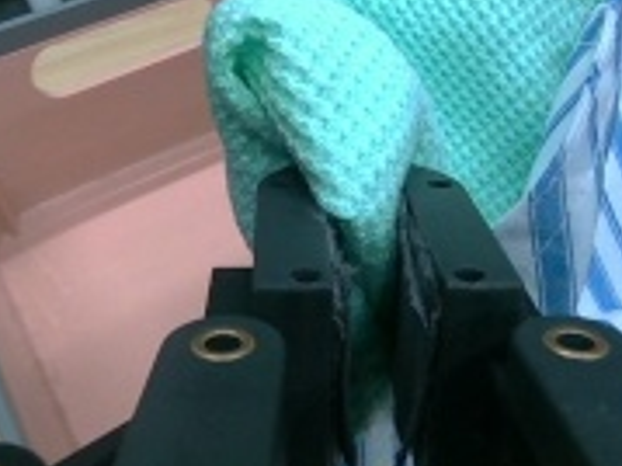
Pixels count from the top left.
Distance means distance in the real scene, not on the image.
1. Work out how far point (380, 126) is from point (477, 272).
It comes to 2.6 cm.
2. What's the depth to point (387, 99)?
10.0 cm.
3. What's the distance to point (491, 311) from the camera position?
The camera is 7.7 cm from point (491, 311).
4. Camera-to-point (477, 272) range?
Approximately 8.1 cm.
